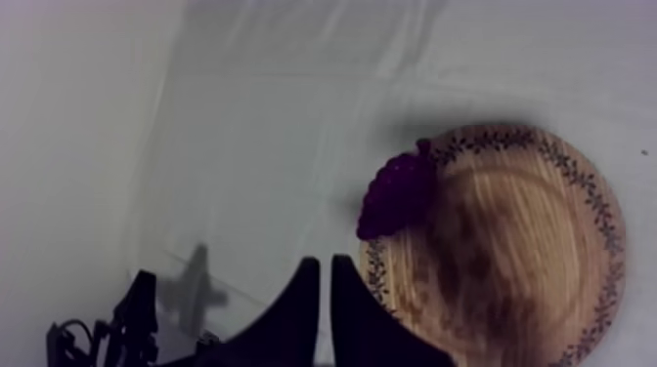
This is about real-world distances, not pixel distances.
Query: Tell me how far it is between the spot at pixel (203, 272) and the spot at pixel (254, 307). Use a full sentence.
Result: In the real scene, the spot at pixel (203, 272) and the spot at pixel (254, 307) are separated by 0.118 meters, point to point.
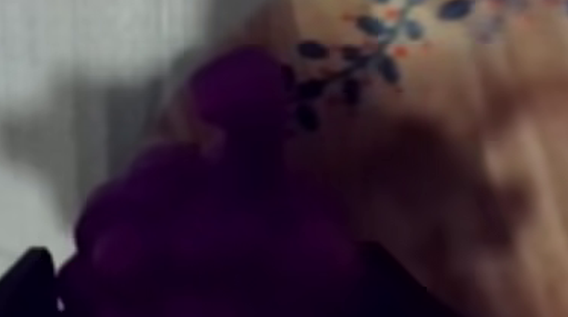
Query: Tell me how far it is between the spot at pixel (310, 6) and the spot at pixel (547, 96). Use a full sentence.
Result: In the real scene, the spot at pixel (310, 6) and the spot at pixel (547, 96) are separated by 0.065 meters, point to point.
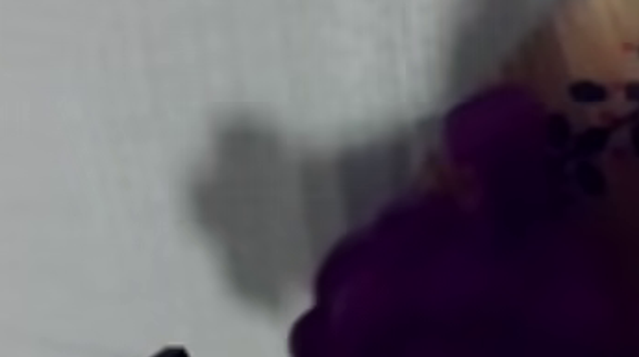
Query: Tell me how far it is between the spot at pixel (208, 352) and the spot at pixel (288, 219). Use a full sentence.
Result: In the real scene, the spot at pixel (208, 352) and the spot at pixel (288, 219) are separated by 0.058 meters, point to point.
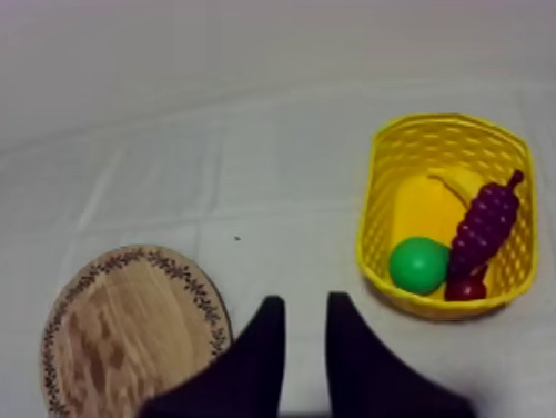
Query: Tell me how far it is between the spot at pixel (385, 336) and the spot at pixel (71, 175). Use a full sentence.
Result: In the real scene, the spot at pixel (385, 336) and the spot at pixel (71, 175) are separated by 0.585 meters, point to point.
